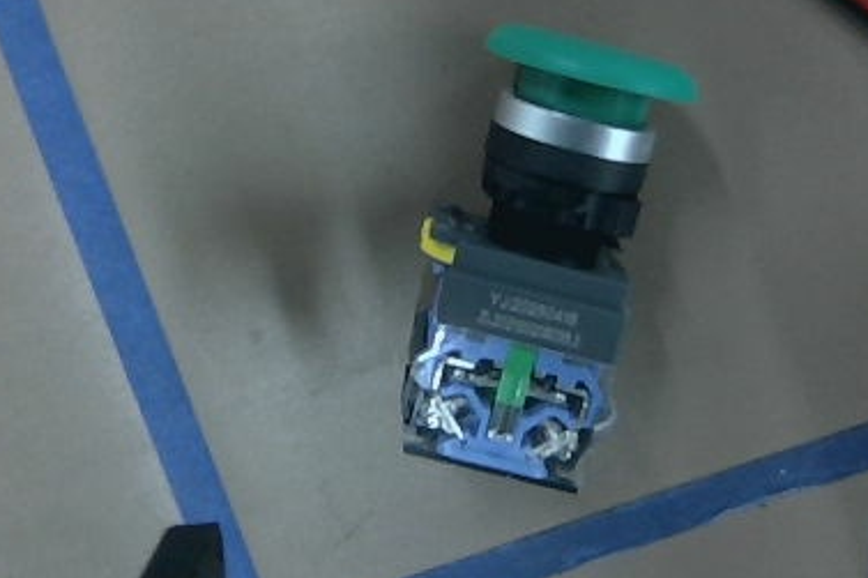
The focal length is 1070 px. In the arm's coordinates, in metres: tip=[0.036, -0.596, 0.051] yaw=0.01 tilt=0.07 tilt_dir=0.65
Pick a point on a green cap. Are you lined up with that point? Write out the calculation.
Green cap: pixel (581, 77)
Going straight down, the gripper lands at: (519, 471)
Gap right in the image ≈ 0.011 m
Gap up in the image ≈ 0.070 m
Image right, in the arm's axes = (cos(yaw), sin(yaw)) = (cos(0.01), sin(0.01)) = (1.000, 0.010)
Image up, in the arm's axes = (-sin(yaw), cos(yaw)) = (-0.010, 1.000)
Move = gap right × image right + gap up × image up = 0.011 × (1.000, 0.010) + 0.070 × (-0.010, 1.000) = (0.010, 0.070) m
Target = tip + move = (0.036, -0.596) + (0.010, 0.070) = (0.046, -0.526) m
Distance to move = √(0.010² + 0.070²) = 0.071 m
Lined up (within 0.02 m)? 0.071 ≥ 0.02, so no
